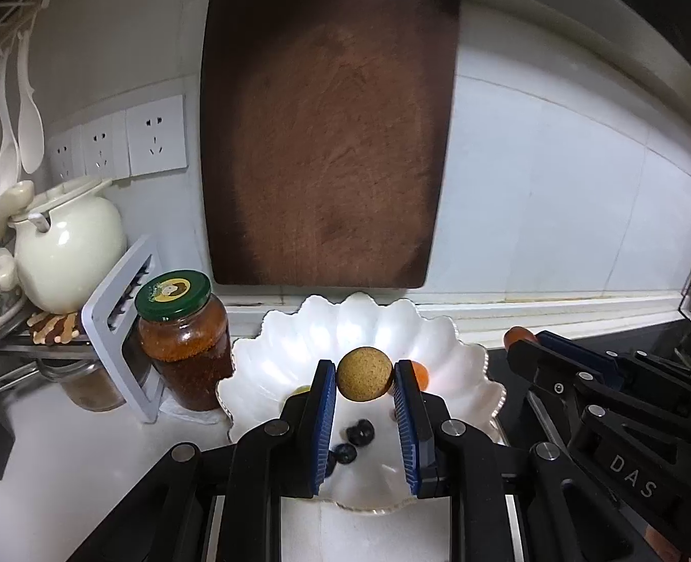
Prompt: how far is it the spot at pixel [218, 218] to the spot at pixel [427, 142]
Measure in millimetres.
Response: around 242mm

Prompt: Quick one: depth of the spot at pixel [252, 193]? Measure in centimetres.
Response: around 31.9cm

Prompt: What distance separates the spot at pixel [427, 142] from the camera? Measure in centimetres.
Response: around 29.8cm

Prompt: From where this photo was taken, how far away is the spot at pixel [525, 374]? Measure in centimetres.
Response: around 12.6cm

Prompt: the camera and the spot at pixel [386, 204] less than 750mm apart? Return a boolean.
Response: true

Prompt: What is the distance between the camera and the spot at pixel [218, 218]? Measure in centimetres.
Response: around 33.0cm

